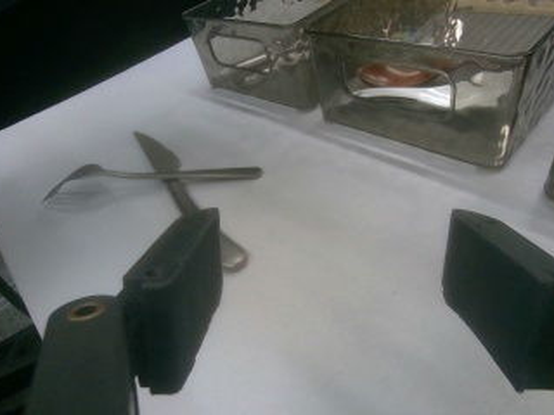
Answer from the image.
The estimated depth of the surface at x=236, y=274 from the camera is 0.23 m.
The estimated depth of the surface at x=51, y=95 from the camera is 0.98 m.
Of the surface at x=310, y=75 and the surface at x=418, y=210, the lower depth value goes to the surface at x=418, y=210.
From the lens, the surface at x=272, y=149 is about 0.31 m away.
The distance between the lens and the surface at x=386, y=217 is 0.23 m.
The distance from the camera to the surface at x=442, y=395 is 0.15 m.
